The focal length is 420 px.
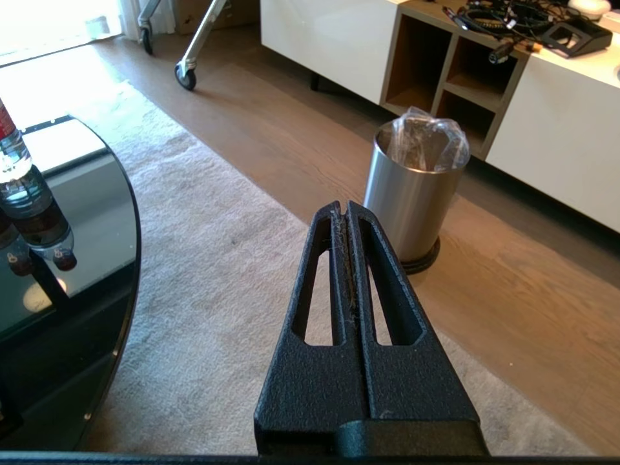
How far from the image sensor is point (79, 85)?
157.2 centimetres

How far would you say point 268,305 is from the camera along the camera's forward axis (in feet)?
3.106

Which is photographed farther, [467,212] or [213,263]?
[467,212]

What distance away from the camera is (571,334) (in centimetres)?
93.9

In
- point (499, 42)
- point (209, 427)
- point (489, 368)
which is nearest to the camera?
point (209, 427)

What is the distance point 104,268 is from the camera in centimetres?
45.5

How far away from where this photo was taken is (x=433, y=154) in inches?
37.31

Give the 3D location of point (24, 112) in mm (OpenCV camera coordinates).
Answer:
(-973, -410, 1428)

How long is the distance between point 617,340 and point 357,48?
104.9cm

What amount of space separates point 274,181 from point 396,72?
49.9 centimetres

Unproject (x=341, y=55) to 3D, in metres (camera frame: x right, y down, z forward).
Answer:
(0.104, -0.574, 1.385)

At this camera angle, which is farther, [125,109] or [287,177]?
[125,109]

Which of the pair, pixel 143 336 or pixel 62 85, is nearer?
pixel 143 336

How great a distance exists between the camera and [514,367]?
34.53 inches

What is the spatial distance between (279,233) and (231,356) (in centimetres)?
35.6

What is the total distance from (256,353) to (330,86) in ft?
3.780

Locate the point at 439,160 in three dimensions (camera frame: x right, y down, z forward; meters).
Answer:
(0.285, -0.157, 0.933)

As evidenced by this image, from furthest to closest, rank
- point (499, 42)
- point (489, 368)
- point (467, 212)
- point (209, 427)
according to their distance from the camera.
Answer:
1. point (467, 212)
2. point (499, 42)
3. point (489, 368)
4. point (209, 427)

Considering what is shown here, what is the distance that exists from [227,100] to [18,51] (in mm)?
965

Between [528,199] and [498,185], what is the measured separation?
0.093m

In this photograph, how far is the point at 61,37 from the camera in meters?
1.864

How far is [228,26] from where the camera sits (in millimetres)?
2019

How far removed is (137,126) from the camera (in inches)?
55.23
